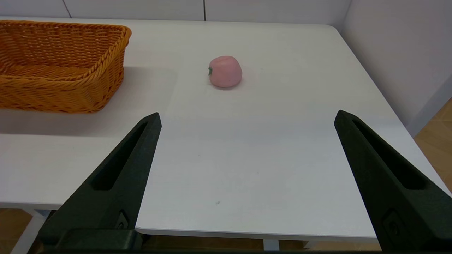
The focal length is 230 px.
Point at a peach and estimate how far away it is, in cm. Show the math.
Position in the image: (225, 71)
Opposite edges: (208, 74), (241, 70)
Apparent size = √((241 − 208)² + (74 − 70)²) = 33 px
Actual size ≈ 6.1 cm
Depth = focal length × actual size ÷ apparent size = 230 × 6.1 ÷ 33 = 42.5 cm
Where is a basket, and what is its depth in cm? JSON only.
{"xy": [60, 63], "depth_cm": 45.4}
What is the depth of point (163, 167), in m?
0.295
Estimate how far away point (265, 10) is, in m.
0.619
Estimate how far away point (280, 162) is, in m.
0.303
